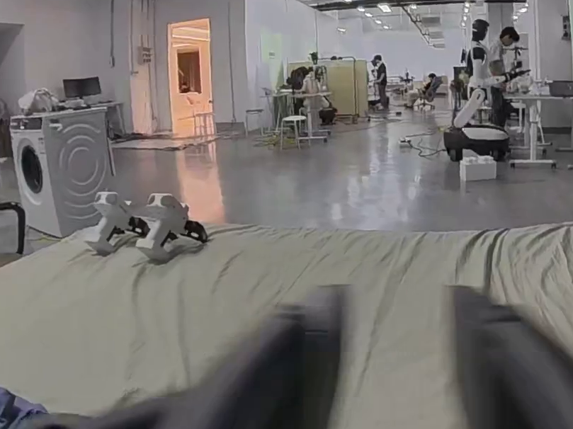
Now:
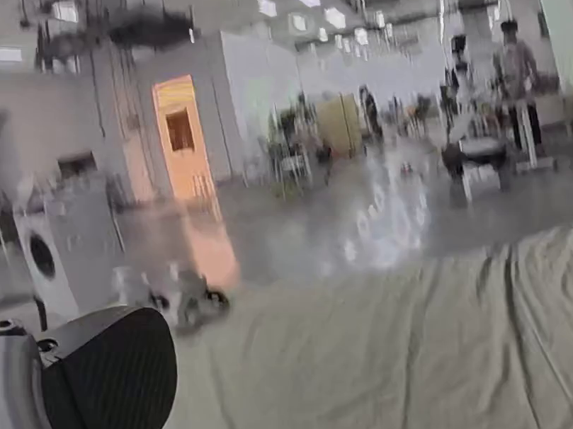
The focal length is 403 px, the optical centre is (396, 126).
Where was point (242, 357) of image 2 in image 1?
[210, 295]
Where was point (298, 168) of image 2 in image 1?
[300, 125]
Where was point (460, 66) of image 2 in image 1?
[478, 53]
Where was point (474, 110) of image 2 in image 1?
[483, 98]
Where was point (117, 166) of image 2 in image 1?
[122, 94]
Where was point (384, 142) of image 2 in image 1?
[388, 113]
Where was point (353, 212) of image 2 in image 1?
[346, 176]
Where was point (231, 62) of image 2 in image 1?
[250, 11]
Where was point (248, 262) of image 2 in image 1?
[234, 206]
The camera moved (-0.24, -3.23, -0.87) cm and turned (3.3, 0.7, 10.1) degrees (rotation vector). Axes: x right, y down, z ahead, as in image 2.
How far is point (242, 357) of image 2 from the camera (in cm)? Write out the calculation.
Same point in image 1: (210, 295)
Lens distortion: too large to triangulate
Depth ~ 78.2 cm
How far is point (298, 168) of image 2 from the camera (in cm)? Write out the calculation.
Same point in image 1: (300, 125)
Lens distortion: small
Corrected for the turn = (300, 125) rotated by (-3.3, -0.7, -10.1) degrees = (298, 166)
Disparity in y = 166 - 168 = -2 px, too small to triangulate
Depth ~ 597.5 cm
